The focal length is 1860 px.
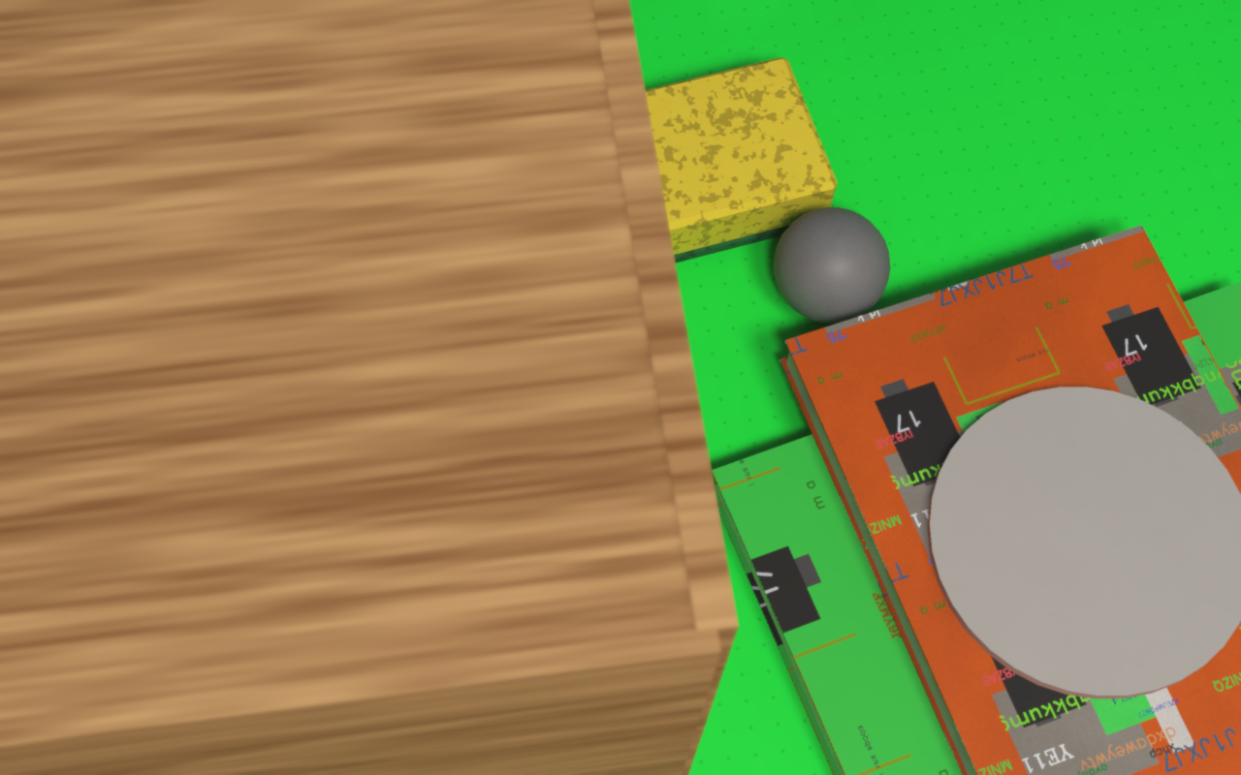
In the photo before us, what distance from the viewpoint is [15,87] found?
1.059 ft

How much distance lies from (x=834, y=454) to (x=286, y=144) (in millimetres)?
316

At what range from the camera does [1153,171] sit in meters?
0.68

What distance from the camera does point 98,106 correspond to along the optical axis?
1.056 feet

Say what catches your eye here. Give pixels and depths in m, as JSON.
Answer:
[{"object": "ball", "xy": [832, 264], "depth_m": 0.616}]

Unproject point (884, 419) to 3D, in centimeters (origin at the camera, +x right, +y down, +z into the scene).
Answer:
(8.6, 1.1, 60.1)

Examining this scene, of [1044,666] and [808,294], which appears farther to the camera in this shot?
[808,294]

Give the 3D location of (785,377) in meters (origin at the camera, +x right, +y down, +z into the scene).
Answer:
(0.057, -0.004, 0.641)

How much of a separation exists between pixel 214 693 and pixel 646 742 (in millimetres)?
89

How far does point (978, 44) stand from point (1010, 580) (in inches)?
8.91

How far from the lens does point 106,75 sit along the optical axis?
1.065ft

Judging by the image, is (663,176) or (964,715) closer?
(964,715)

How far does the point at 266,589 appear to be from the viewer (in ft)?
0.95

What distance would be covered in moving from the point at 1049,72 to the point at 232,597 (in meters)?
0.49

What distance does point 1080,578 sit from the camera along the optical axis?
22.72 inches

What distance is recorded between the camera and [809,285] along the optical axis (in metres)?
0.62

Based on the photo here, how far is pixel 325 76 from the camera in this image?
326 millimetres

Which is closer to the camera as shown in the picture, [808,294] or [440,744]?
[440,744]
